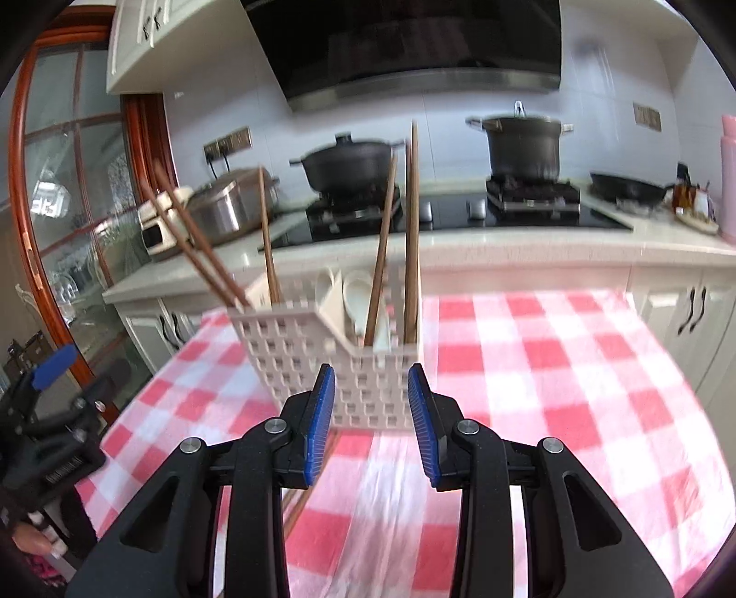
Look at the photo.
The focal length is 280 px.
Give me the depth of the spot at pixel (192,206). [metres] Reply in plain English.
0.696 metres.
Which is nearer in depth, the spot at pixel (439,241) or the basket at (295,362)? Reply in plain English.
The basket at (295,362) is nearer.
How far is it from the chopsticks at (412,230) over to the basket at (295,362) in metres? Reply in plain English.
Straight line: 0.146 metres.
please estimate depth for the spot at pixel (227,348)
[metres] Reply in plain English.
Approximately 0.441 metres.
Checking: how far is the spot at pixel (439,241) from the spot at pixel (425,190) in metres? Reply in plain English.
About 0.544 metres, straight-line.
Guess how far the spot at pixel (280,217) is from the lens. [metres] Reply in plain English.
Around 0.958 metres.
